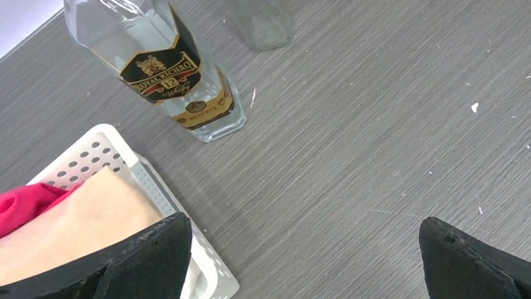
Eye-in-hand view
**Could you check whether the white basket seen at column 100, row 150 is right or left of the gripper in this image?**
Left.

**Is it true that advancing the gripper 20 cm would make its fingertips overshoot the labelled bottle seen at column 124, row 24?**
Yes.

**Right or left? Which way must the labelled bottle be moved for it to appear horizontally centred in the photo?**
Right.

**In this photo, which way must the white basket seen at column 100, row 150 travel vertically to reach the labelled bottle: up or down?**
Up.

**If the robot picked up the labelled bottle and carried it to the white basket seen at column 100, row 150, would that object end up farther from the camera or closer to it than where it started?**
Farther.

